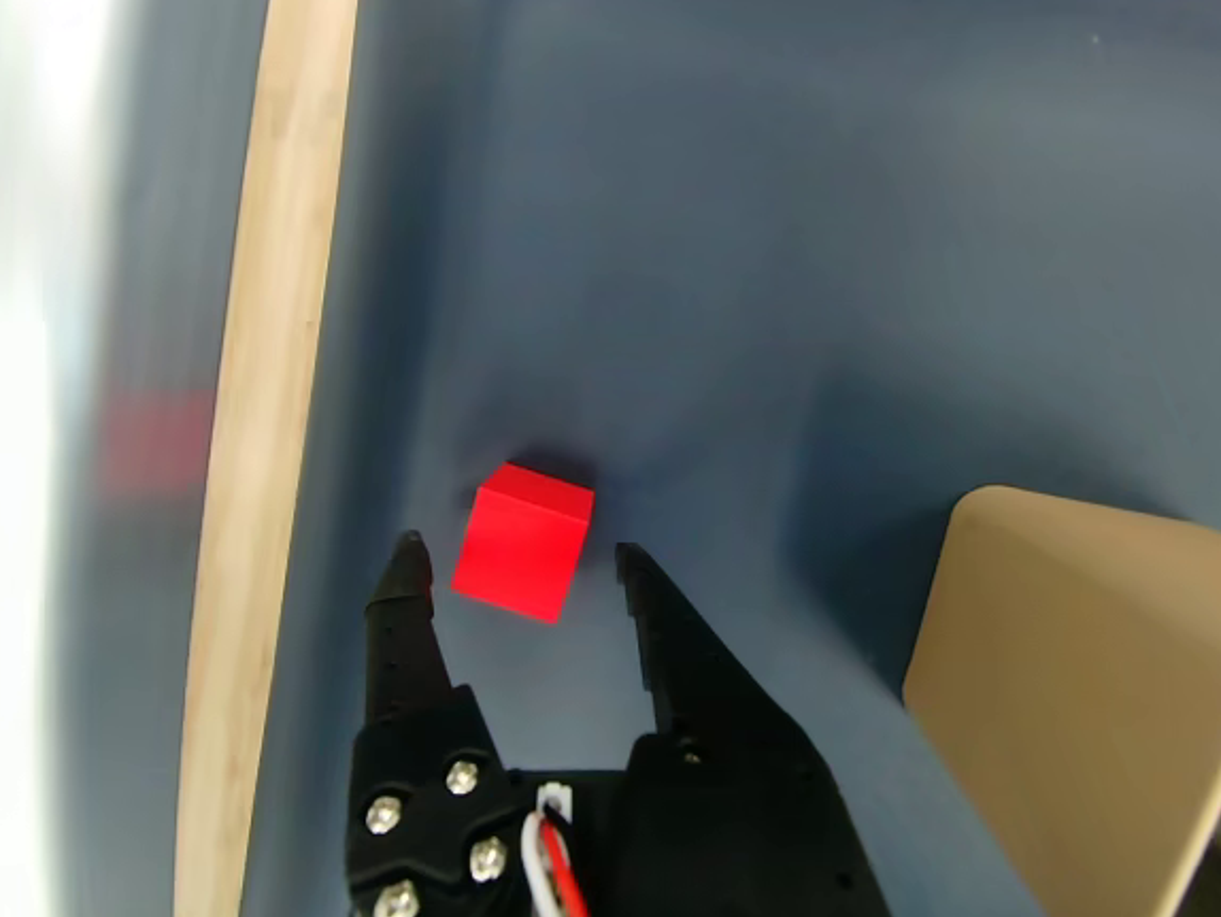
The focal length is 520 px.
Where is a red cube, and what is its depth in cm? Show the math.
Pixel: (524, 543)
Edge pixels: (469, 524), (578, 558)
Size in the image = √((578 - 469)² + (558 - 524)²) = 114 px
Physical size ≈ 2.9 cm
Depth = focal length · physical size / size in the image = 520 · 2.9 / 114 = 13.2 cm
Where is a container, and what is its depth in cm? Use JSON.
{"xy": [1107, 701], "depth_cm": 9.2}
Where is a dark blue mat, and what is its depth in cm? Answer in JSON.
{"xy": [873, 190], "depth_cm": 13.7}
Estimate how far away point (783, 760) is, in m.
0.080
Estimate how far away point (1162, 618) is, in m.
0.085
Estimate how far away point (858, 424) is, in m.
0.147
